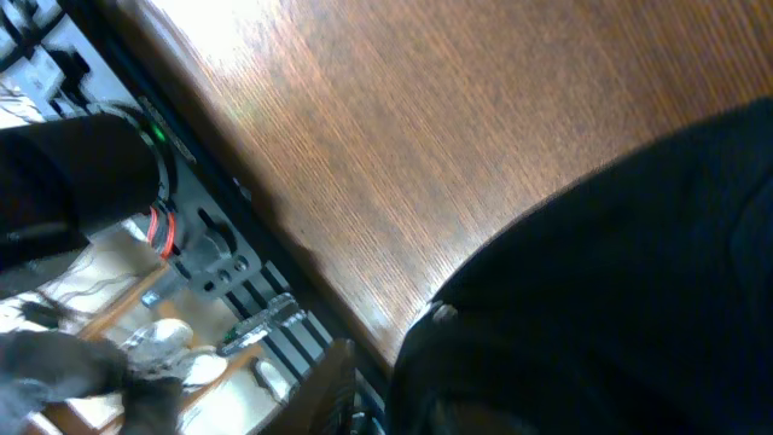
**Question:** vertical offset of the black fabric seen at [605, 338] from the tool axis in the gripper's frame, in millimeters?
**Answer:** Down 71 millimeters

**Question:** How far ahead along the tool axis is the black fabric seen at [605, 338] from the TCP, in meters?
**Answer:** 0.086 meters

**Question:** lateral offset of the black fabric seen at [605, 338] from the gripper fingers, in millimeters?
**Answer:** Right 115 millimeters

